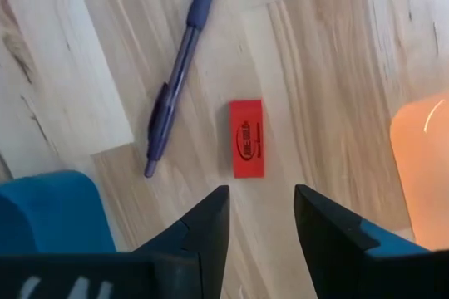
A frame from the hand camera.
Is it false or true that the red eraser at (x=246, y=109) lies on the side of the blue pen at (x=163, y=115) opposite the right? False.
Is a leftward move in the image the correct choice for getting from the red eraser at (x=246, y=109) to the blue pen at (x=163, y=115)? Yes.
